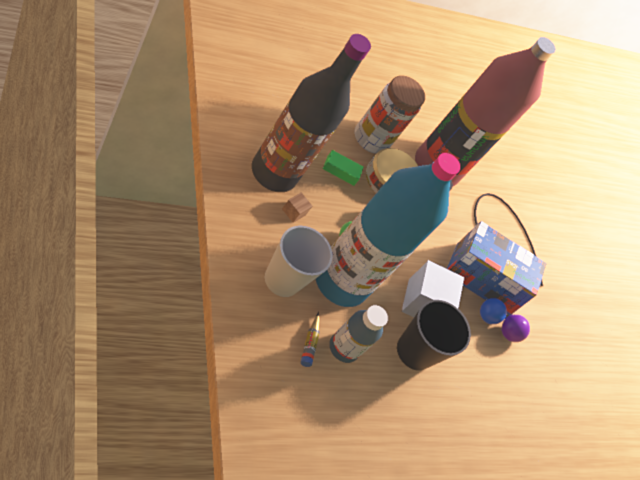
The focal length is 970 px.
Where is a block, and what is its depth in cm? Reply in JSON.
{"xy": [343, 167], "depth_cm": 149.2}
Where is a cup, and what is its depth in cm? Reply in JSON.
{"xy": [439, 333], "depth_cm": 139.3}
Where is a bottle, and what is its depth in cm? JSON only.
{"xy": [358, 334], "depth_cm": 128.3}
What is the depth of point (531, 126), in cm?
175.2
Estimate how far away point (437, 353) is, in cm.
131.3
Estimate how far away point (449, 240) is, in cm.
153.4
